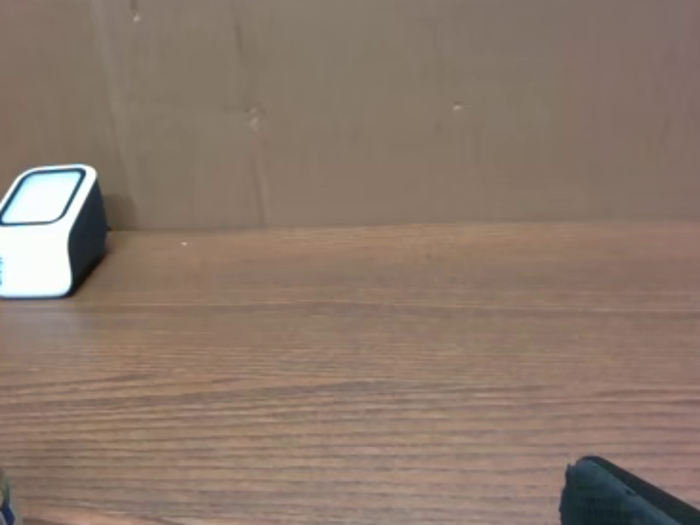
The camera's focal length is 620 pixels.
> Please report the distance between the lens and the cardboard wall located at (x=428, y=73). In centimetres, please. Leave out the unit.
57.1
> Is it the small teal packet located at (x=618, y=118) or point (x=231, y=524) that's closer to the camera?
not in view
> If I'm looking through this camera, how far away is point (x=123, y=308) in centimetres? Leave out the unit.
51.3
> Tell me if point (x=67, y=482) is nearer to the camera than 43 cm.
yes
